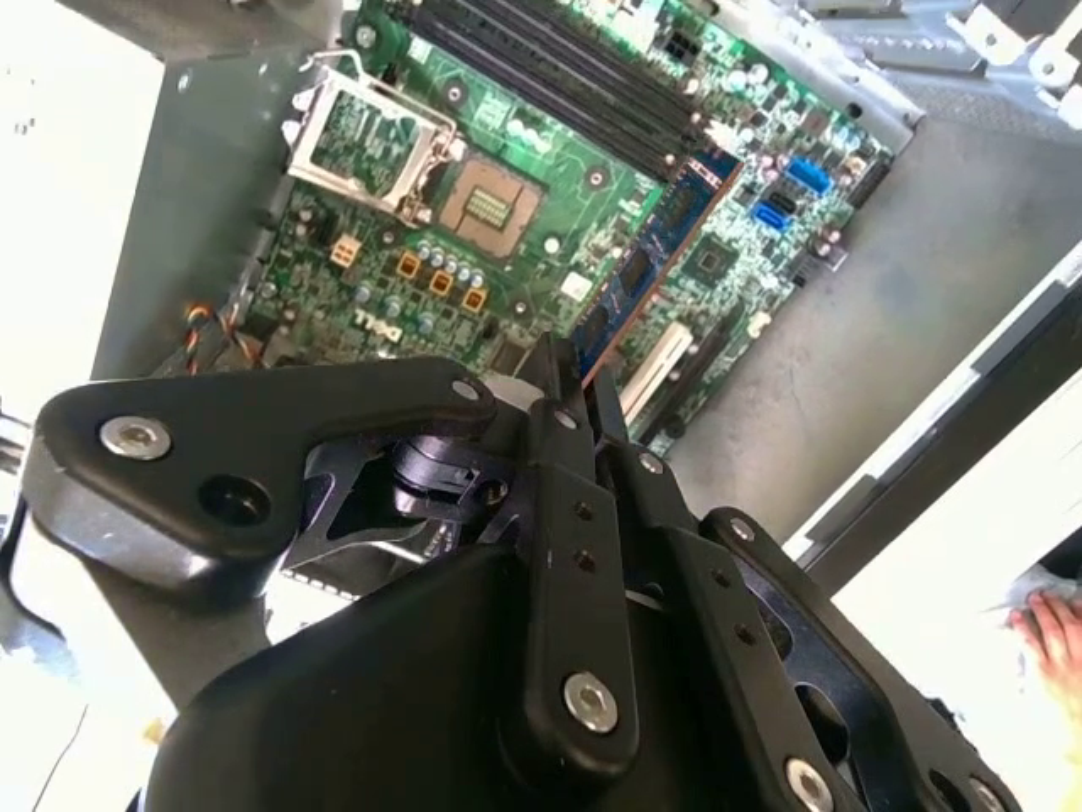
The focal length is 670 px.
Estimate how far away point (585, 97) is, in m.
0.30
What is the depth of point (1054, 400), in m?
0.20
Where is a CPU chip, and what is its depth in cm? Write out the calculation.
Pixel: (491, 207)
Endpoints: (454, 186), (525, 228)
Size in pixels = √((525 - 454)² + (228 - 186)²) = 82 px
Actual size ≈ 3.9 cm
Distance from the camera = focal length × actual size / size in pixels = 670 × 3.9 / 82 = 31.9 cm
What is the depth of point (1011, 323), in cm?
19.6
